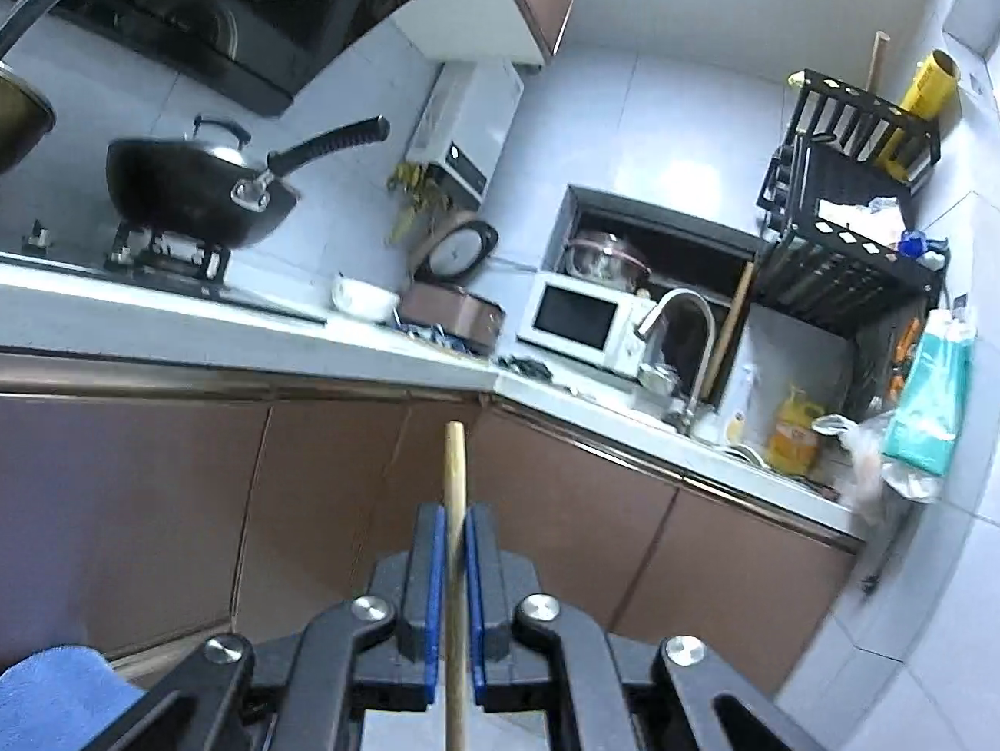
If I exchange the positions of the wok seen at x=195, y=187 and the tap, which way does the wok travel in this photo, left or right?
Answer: Right
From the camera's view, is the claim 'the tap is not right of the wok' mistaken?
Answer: Yes
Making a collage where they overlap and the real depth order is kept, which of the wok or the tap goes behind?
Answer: The tap
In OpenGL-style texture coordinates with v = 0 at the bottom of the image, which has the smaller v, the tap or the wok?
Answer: The tap
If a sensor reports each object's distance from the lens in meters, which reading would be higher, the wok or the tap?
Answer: The tap
